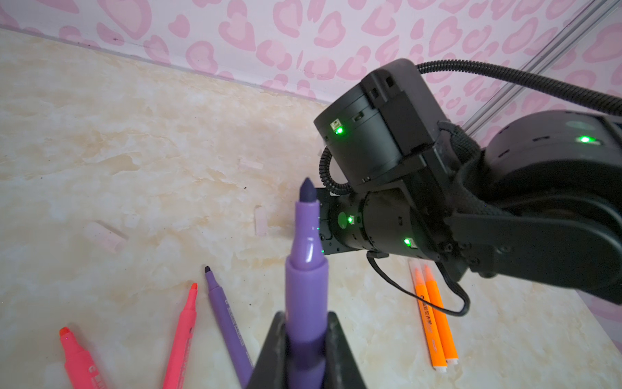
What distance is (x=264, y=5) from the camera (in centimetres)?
40.8

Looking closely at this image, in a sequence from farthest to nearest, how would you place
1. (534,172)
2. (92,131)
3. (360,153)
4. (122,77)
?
(122,77), (92,131), (360,153), (534,172)

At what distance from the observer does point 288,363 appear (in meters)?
0.07

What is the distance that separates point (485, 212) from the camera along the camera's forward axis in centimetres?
11.0

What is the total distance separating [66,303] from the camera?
0.651 feet

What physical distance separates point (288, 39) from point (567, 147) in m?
0.48

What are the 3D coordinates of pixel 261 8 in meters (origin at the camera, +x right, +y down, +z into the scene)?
(-0.089, -0.312, 0.409)

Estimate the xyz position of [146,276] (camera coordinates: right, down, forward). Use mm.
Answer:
(-169, 79, 232)

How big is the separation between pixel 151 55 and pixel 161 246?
1.201 ft

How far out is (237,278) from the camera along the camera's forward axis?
10.38 inches

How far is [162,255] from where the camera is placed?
0.812ft

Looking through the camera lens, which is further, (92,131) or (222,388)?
(92,131)

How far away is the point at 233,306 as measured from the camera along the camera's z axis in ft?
0.81

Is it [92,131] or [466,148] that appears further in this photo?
[92,131]

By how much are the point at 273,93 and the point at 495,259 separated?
475mm

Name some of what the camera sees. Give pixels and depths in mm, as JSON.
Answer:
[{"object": "purple pen", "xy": [306, 267], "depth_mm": 71}]

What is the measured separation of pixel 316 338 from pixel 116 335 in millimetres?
229

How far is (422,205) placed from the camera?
14.5cm
